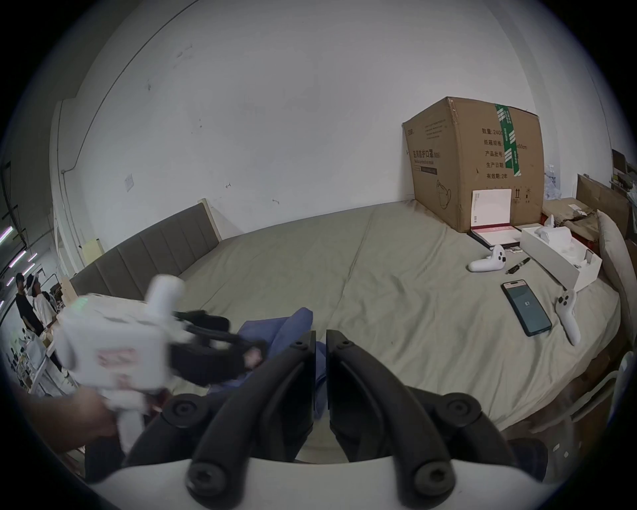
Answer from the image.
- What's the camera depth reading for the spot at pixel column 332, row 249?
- 703 mm.
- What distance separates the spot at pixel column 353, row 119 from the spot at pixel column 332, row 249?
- 856 mm.
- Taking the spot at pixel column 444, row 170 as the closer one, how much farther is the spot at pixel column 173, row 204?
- 754 mm.
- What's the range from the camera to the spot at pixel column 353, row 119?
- 943 mm.
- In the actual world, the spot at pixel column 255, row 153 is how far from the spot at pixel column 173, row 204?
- 964 mm.
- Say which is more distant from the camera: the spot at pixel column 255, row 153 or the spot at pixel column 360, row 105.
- The spot at pixel column 255, row 153.
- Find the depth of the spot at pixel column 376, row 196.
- 1146 mm.
